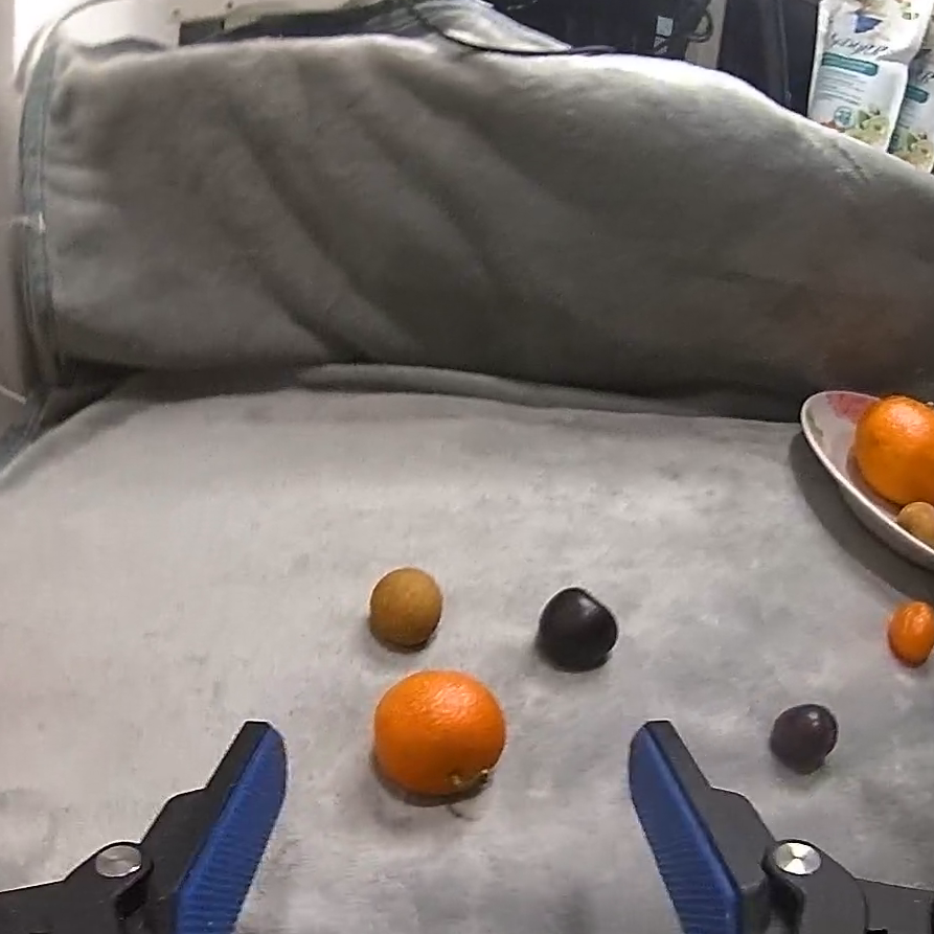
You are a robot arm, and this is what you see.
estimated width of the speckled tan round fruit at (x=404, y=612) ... 1.0 inches
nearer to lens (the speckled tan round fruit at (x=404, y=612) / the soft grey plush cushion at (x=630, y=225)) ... the speckled tan round fruit
